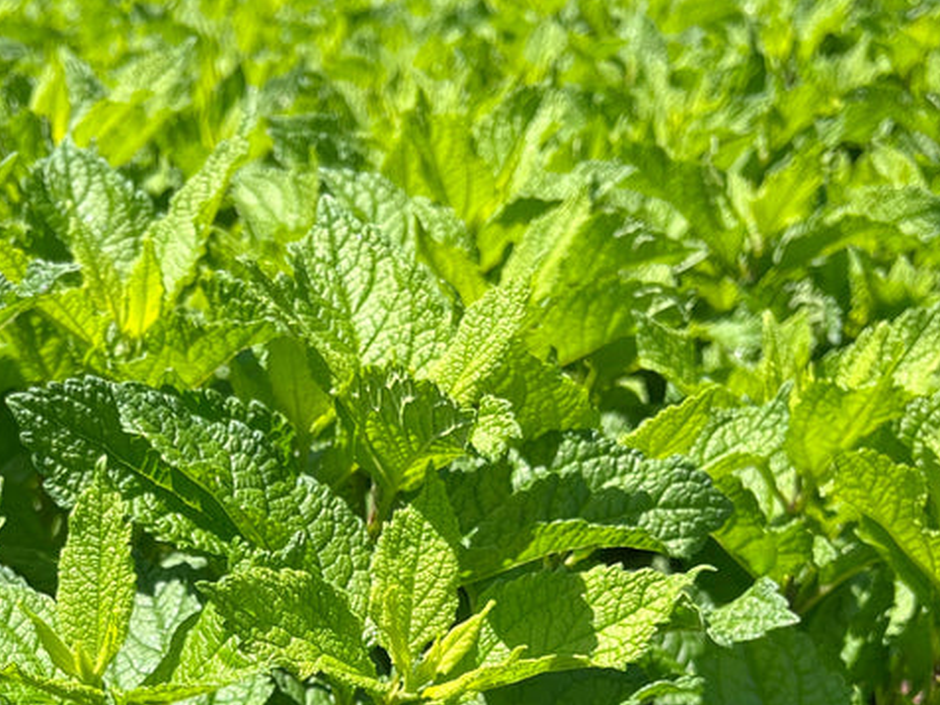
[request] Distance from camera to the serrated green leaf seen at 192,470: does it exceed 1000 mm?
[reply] no
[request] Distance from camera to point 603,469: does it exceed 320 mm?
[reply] yes
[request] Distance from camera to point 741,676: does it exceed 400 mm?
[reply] yes
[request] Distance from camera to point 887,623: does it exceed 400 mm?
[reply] yes
